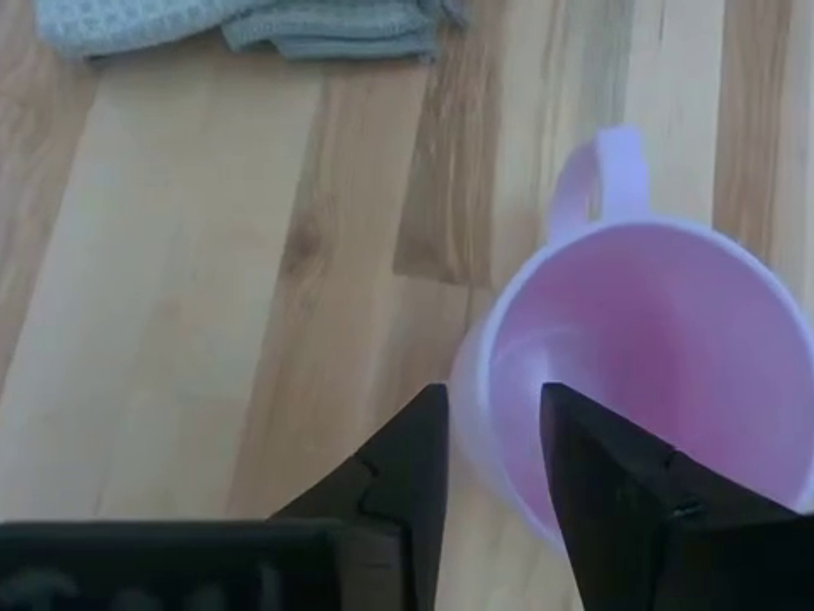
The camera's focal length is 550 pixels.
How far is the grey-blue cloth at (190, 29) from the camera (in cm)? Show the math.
Physical span: about 15.2 cm
Edge pixels: (39, 29), (434, 29)
Span in pixels = 434 - 39 = 395 px
Depth = focal length * physical span / span in pixels = 550 * 15.2 / 395 = 21.2 cm
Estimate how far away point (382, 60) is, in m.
0.24
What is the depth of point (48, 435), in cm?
19.6
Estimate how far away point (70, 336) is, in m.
0.20
